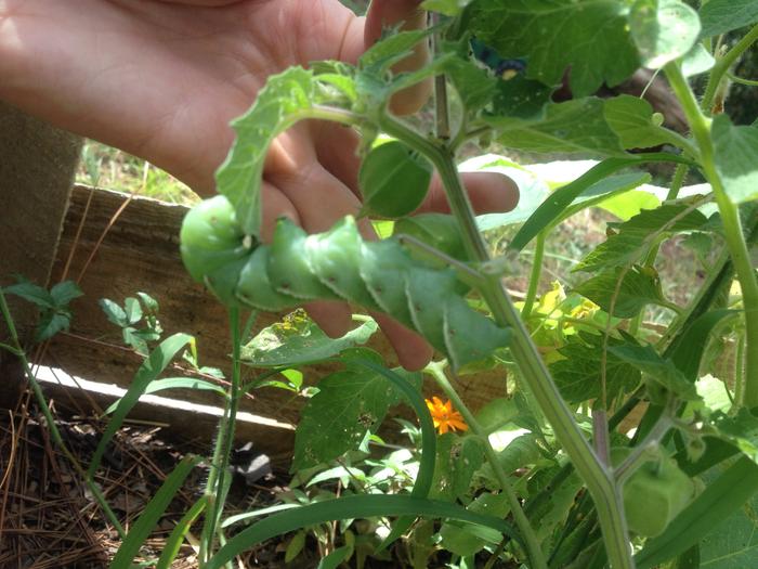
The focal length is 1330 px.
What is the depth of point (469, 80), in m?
0.290
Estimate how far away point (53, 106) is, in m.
0.415
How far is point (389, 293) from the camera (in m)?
0.273
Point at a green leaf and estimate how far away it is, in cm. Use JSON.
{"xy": [573, 192], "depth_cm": 37.2}
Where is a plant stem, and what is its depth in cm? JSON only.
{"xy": [530, 353], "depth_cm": 29.0}
